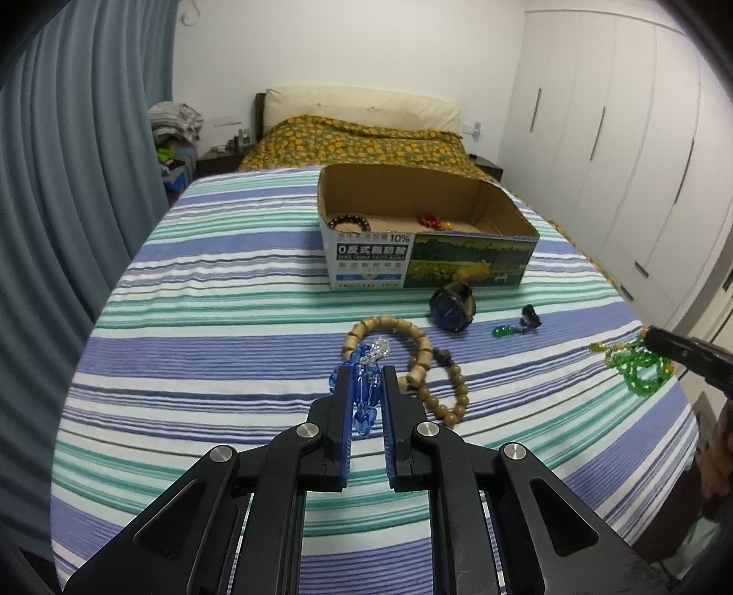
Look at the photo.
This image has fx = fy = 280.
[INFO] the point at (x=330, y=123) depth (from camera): 180.3 cm
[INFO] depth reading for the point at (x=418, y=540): 14.5 cm
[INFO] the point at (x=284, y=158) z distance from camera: 162.1 cm
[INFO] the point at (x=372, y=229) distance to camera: 43.1 cm
